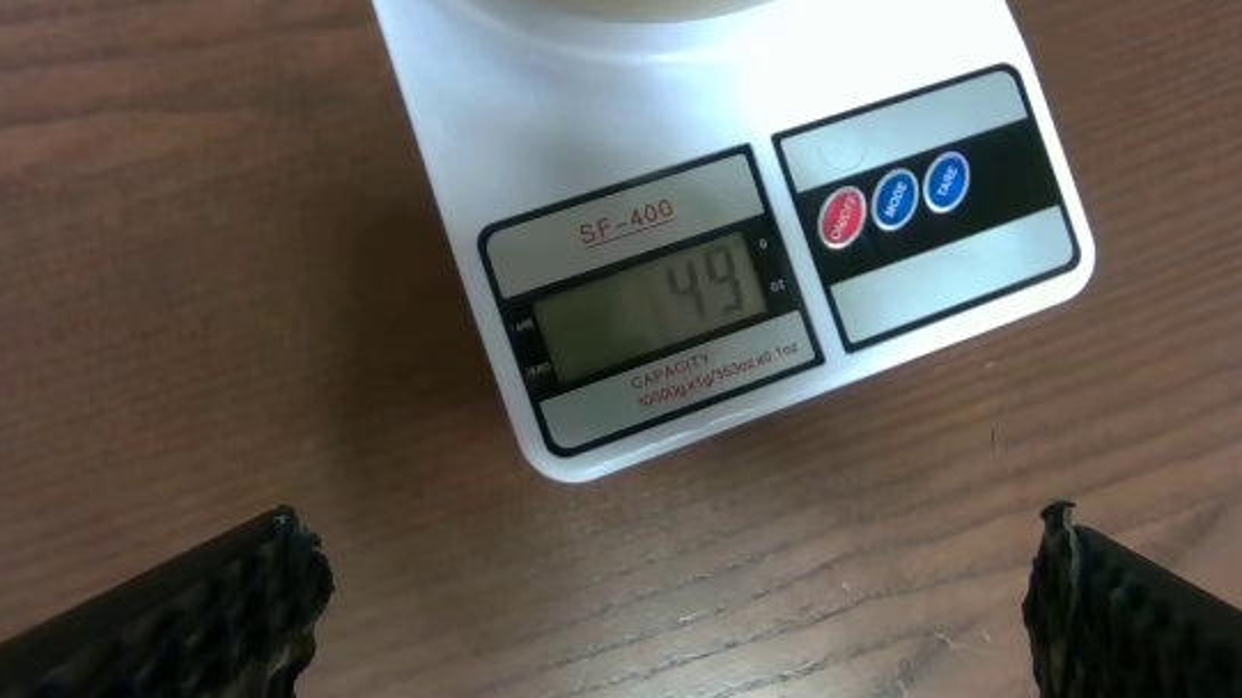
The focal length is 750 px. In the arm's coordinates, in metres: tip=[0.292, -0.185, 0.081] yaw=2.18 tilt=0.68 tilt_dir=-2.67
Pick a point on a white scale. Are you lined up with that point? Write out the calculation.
White scale: pixel (756, 189)
Going straight down, the gripper lands at: (640, 519)
Offset right in the picture ≈ 0.025 m
Offset up in the picture ≈ 0.075 m
Picture right, in the arm's axes = (cos(yaw), sin(yaw)) = (cos(2.18), sin(2.18)) = (-0.572, 0.820)
Picture up, in the arm's axes = (-sin(yaw), cos(yaw)) = (-0.820, -0.572)
Move = offset right × picture right + offset up × picture up = 0.025 × (-0.572, 0.820) + 0.075 × (-0.820, -0.572) = (-0.076, -0.022) m
Goal = tip + move = (0.292, -0.185) + (-0.076, -0.022) = (0.216, -0.207) m
Length of the move = √((-0.076)² + (-0.022)²) = 0.079 m
Lined up (within 0.02 m)? 0.079 ≥ 0.02, so no
